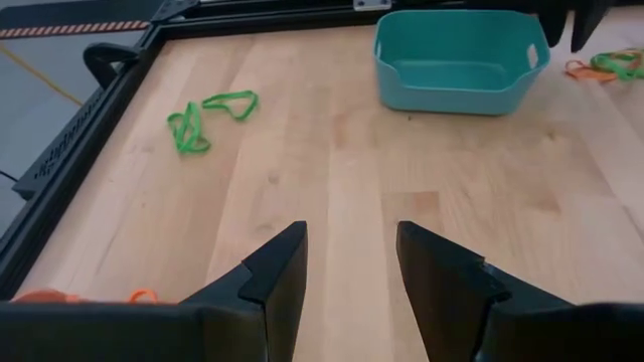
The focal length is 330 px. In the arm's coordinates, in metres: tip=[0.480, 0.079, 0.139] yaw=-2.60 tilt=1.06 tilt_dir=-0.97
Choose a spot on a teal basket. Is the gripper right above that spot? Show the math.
Teal basket: at (461, 58)
Where the gripper would land: (363, 347)
Gap right in the picture ≈ 0.136 m
Gap up in the picture ≈ 0.293 m
Picture right, in the arm's axes = (cos(yaw), sin(yaw)) = (cos(-2.60), sin(-2.60)) = (-0.857, -0.516)
Picture up, in the arm's axes = (-sin(yaw), cos(yaw)) = (0.516, -0.857)
Move = gap right × picture right + gap up × picture up = 0.136 × (-0.857, -0.516) + 0.293 × (0.516, -0.857) = (0.035, -0.321) m
Target = tip + move = (0.480, 0.079) + (0.035, -0.321) = (0.515, -0.242) m
Distance to move = √(0.035² + (-0.321)²) = 0.323 m
Lined up (within 0.02 m)? 0.323 ≥ 0.02, so no
